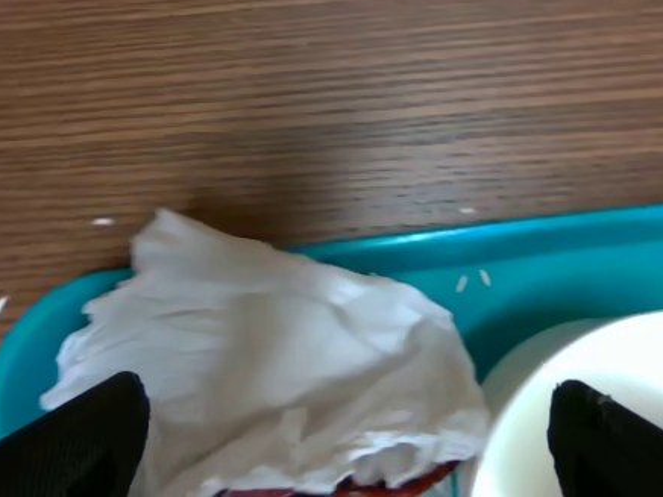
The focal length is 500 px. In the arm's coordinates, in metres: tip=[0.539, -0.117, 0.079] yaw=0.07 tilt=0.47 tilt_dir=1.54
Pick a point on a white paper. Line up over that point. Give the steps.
White paper: at (296, 355)
Spot straight below the gripper: (338, 346)
Error right in the picture ≈ -0.011 m
Error up in the picture ≈ -0.003 m
Picture right, in the arm's axes = (cos(yaw), sin(yaw)) = (cos(0.07), sin(0.07)) = (0.998, 0.070)
Picture up, in the arm's axes = (-sin(yaw), cos(yaw)) = (-0.070, 0.998)
Move = error right * picture right + error up * picture up = -0.011 * (0.998, 0.070) + (-0.003) * (-0.070, 0.998) = (-0.011, -0.004) m
Target = tip + move = (0.539, -0.117) + (-0.011, -0.004) = (0.528, -0.121) m
Distance to move = sqrt((-0.011)^2 + (-0.004)^2) = 0.012 m
Lined up before moving (within 0.02 m)? 0.012 < 0.02, so yes
